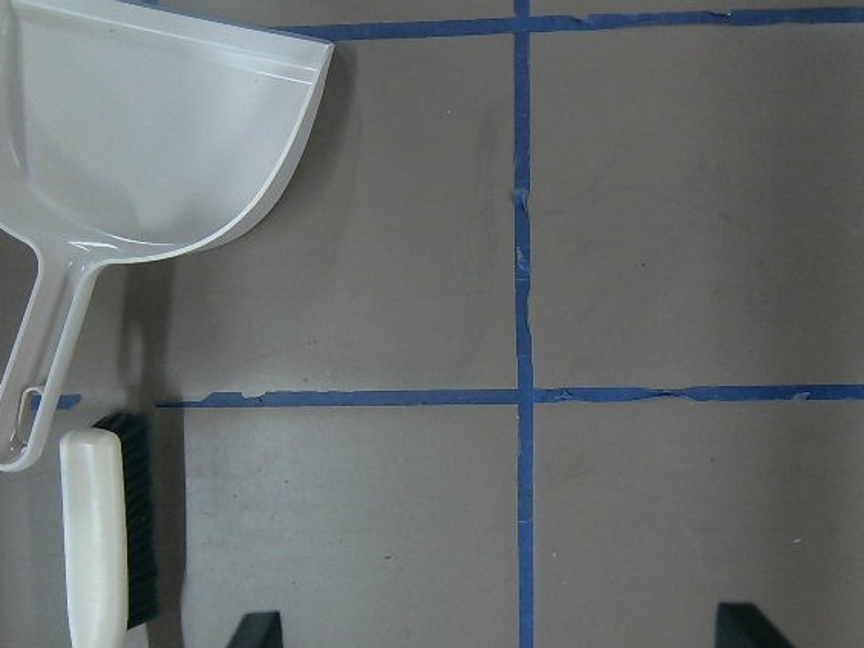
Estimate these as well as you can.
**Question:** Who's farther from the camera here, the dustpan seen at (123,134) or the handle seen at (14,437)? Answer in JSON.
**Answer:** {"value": "dustpan"}

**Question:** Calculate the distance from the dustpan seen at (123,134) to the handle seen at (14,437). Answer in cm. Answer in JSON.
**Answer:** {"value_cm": 20.6}

